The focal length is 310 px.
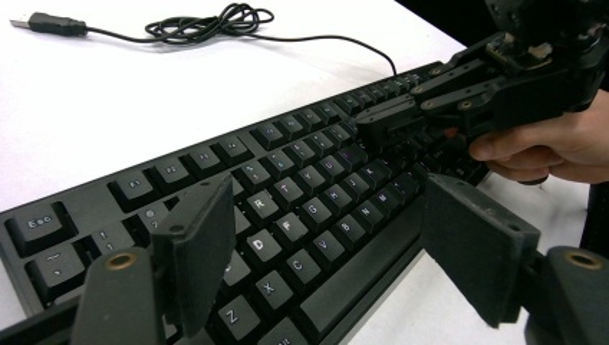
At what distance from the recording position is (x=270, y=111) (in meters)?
0.253

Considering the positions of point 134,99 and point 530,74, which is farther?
point 134,99

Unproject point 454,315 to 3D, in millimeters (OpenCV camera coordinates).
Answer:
(87, 83, 180)

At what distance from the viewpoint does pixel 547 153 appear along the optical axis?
0.205 metres

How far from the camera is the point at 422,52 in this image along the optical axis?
442 mm

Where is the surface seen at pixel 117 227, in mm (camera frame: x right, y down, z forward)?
(-81, 24, 133)

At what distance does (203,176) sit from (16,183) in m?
0.090

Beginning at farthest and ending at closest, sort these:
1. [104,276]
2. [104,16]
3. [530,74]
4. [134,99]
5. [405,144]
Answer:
[104,16] → [405,144] → [134,99] → [530,74] → [104,276]

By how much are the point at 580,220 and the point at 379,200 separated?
0.758 ft

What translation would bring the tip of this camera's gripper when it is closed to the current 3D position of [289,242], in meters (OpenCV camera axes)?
(-0.017, 0.027, 0.043)

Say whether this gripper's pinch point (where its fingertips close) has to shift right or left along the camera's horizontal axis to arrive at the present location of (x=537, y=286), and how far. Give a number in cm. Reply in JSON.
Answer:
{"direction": "right", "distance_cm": 3.7}

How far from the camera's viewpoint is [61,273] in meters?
0.116

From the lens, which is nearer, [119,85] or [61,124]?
[61,124]

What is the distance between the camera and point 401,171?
226mm

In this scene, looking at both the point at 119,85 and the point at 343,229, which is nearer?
the point at 343,229

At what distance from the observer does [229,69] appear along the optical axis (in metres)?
0.273

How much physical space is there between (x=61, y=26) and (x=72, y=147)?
0.395 feet

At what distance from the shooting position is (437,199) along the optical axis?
3.62 inches

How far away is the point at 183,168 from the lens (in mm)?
162

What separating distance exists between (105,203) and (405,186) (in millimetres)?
174

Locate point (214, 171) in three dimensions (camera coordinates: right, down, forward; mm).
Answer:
(-49, -1, 171)

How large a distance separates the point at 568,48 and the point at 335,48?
0.786ft

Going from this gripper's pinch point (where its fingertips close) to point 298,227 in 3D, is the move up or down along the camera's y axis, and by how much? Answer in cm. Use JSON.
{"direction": "down", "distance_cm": 2.1}

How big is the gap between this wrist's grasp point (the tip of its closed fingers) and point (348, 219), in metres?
0.068

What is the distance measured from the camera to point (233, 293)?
5.34 inches

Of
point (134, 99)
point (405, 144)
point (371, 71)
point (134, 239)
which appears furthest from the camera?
point (371, 71)

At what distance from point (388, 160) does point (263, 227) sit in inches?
4.29
